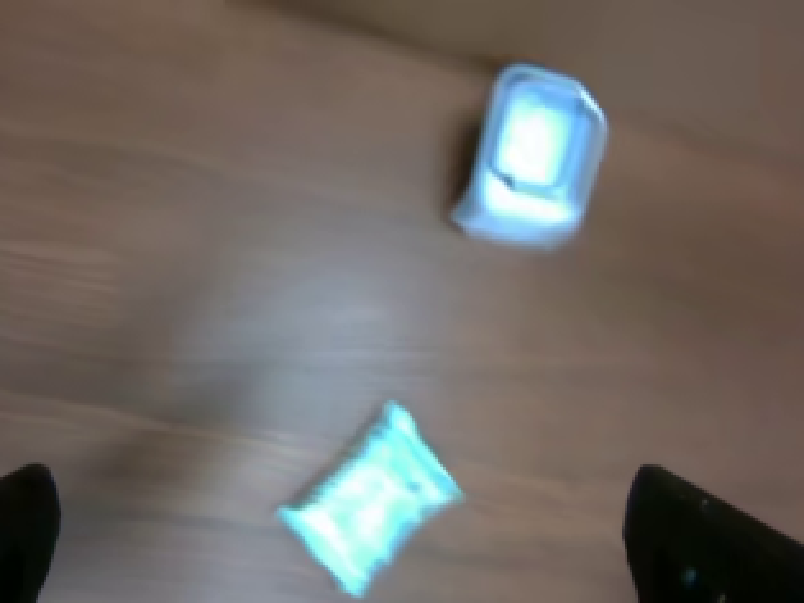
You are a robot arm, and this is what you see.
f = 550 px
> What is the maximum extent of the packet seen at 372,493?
Best guess, 126 mm.
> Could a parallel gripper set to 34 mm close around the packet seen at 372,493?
nope
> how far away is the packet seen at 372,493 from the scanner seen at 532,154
The distance is about 306 mm.
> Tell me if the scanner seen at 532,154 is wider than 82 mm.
yep
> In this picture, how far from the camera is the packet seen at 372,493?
About 436 mm.
